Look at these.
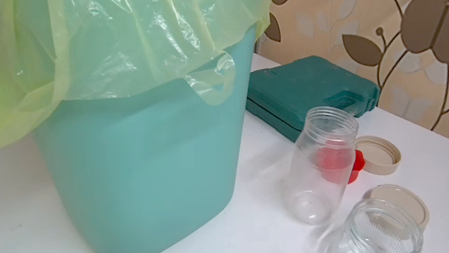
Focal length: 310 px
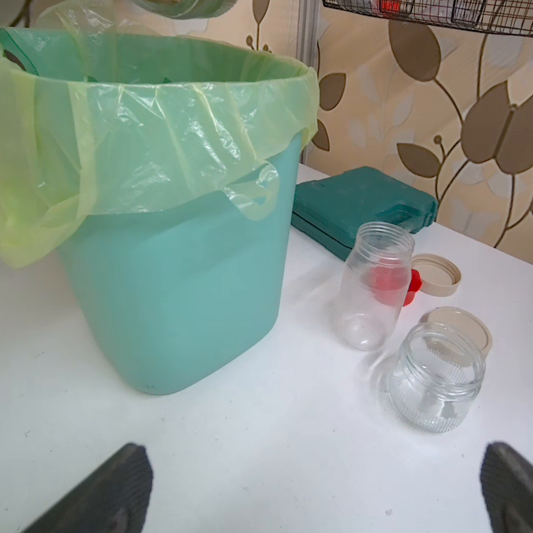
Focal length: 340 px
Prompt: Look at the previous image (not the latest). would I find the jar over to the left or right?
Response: right

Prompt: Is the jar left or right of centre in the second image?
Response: right

